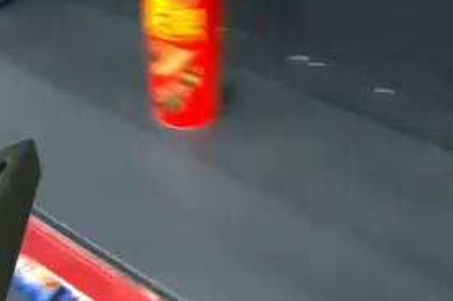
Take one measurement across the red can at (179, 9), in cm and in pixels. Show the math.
Actual size ≈ 6.7 cm
Edges: (142, 9), (219, 9)
Apparent size = 219 - 142 = 77 px
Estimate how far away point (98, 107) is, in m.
0.573
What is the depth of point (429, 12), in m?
0.473
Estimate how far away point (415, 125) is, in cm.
54.8
